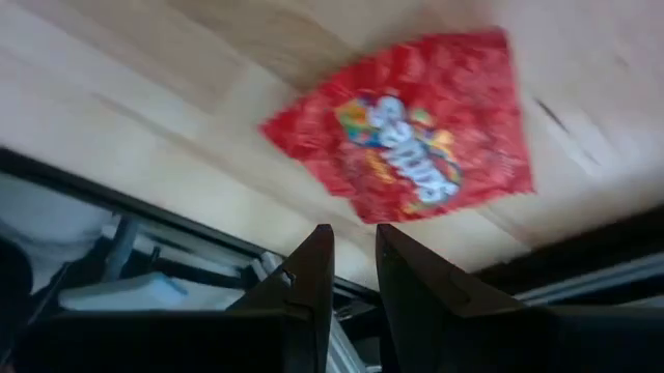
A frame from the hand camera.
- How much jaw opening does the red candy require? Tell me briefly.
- Around 7.3 cm across.
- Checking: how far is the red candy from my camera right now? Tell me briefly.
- 11.3 cm from the camera.
